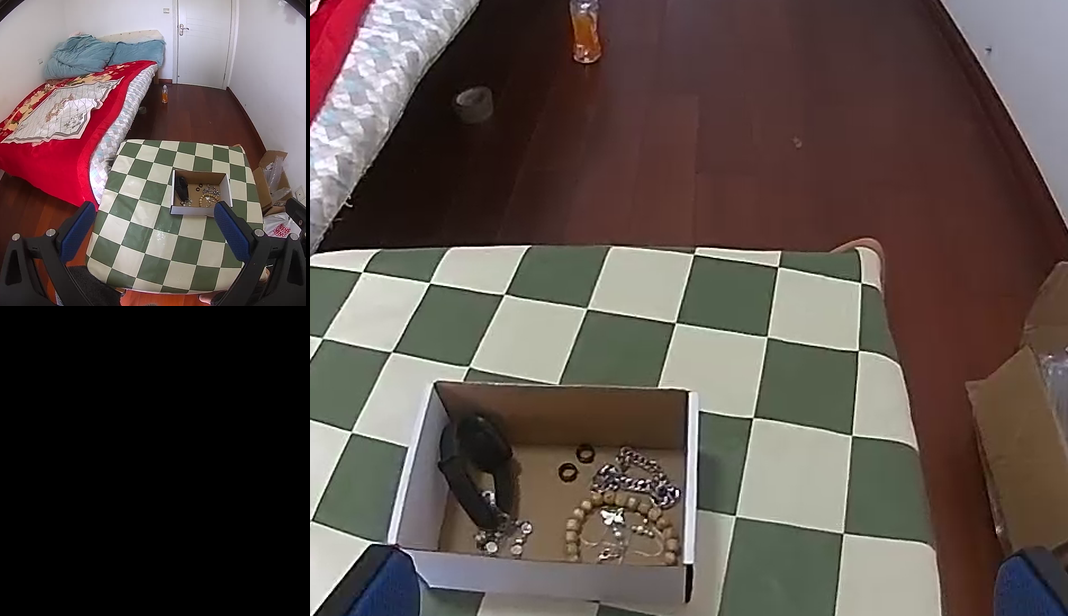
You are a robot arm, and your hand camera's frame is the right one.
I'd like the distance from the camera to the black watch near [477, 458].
46.7 centimeters
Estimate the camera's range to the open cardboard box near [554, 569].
37.4 centimeters
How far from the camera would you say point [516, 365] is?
54.6 centimeters
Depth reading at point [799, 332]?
57.3 centimeters
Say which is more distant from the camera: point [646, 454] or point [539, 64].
point [539, 64]
